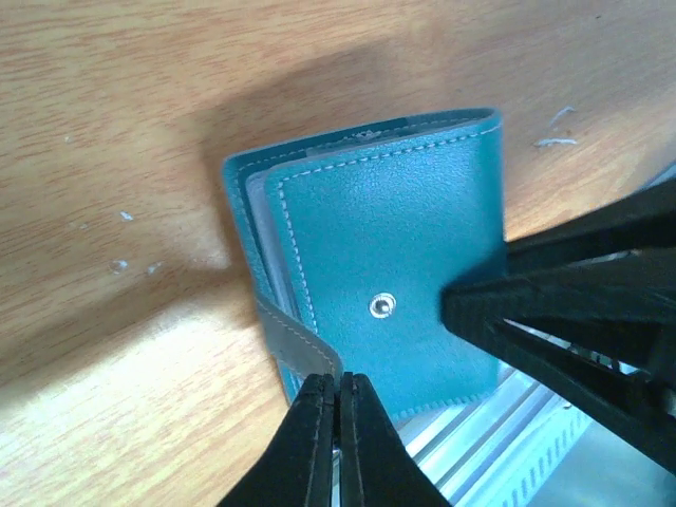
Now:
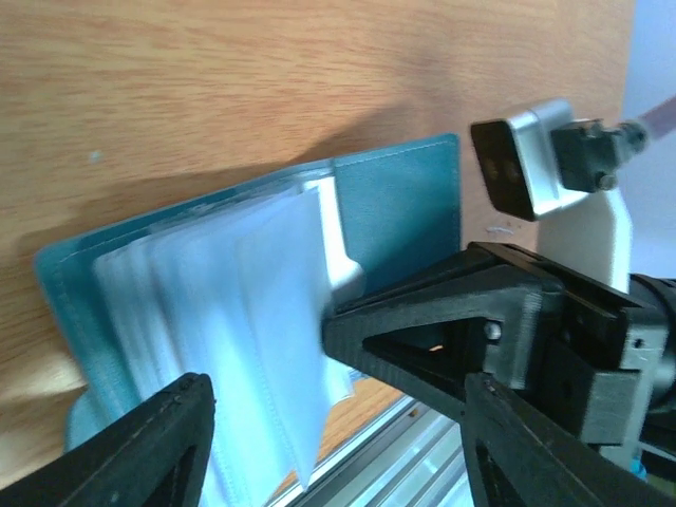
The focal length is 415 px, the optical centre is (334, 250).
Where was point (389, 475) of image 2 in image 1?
[428, 435]
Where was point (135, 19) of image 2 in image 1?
out of view
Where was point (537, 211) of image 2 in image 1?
moved
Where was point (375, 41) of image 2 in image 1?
out of view
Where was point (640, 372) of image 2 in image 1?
out of view
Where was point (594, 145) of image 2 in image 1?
moved
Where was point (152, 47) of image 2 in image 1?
out of view
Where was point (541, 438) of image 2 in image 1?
on the gripper
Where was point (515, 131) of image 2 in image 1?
moved
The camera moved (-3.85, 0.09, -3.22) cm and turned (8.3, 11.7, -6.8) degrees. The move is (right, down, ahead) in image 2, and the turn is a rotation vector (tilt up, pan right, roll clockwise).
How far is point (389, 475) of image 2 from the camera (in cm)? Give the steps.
Match in image 1: (428, 435)
Lens distortion: small
Corrected for the turn = (428, 435) rotated by (-8.3, -11.7, 6.8) degrees = (318, 513)
Disparity in x = 318 - 389 = -71 px
Pixels from centre = 318 - 334 = -16 px
Depth = (focal length * move right - pixels from centre * move ahead) / disparity = (415 * (-3.85) - (-16) * (-3.22)) / (-71) = (-1597.75 - 51.52) / (-71) = -1649.27 / (-71) = 23.2 cm
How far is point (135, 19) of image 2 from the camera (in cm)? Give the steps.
Match in image 1: out of view, so can't triangulate
Estimated depth ≈ 10.8 cm
